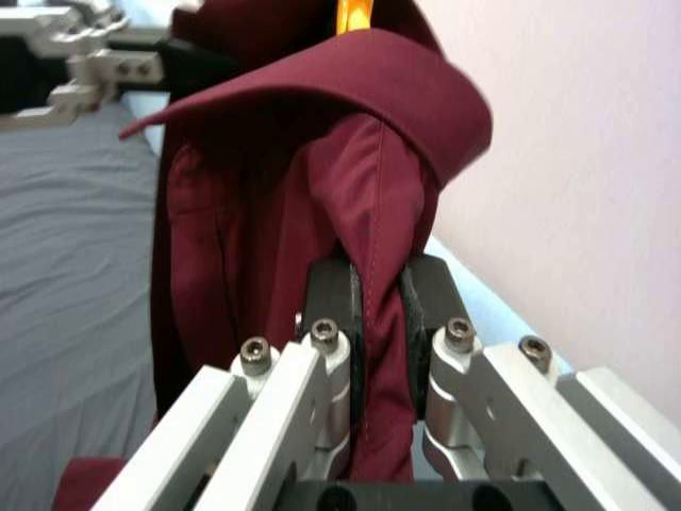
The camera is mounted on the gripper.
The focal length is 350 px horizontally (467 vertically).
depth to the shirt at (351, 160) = 12.3 cm
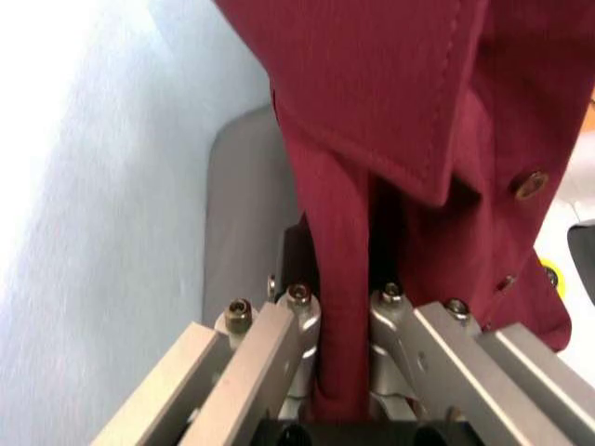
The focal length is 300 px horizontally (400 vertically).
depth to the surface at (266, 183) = 66.1 cm
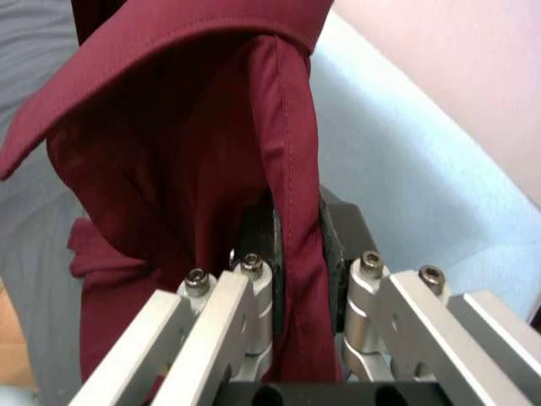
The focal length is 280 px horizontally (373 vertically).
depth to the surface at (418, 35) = 51.9 cm
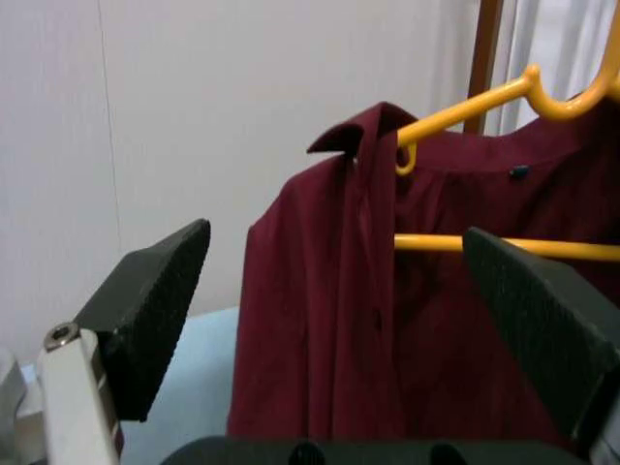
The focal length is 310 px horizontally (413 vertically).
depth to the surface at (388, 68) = 73.8 cm
